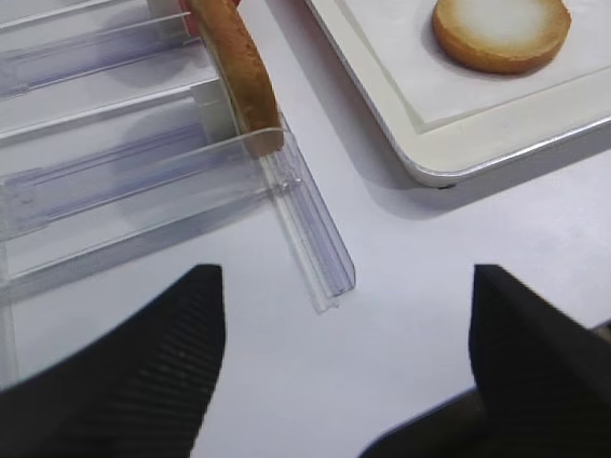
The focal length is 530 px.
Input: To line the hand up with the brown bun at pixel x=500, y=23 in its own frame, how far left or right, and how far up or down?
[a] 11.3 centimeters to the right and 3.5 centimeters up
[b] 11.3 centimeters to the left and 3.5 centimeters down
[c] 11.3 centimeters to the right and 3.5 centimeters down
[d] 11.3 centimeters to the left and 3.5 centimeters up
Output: [a]
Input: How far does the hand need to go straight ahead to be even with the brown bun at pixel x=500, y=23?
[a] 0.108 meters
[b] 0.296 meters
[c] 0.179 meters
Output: [b]
